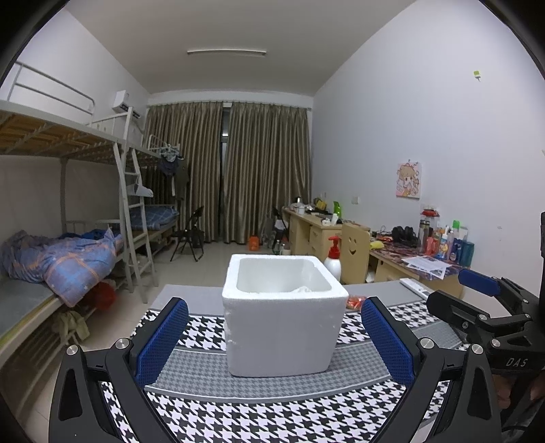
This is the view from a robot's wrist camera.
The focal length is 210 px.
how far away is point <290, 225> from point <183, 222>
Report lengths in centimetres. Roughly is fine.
199 centimeters
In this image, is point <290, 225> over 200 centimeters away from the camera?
yep
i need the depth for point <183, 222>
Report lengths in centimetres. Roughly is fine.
368 centimeters
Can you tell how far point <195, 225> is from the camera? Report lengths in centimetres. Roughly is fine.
324 centimeters
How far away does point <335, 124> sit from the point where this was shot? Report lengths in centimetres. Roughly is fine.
277 centimeters
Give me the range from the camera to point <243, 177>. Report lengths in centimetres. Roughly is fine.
371 centimeters
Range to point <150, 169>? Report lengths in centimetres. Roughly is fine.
337 centimeters
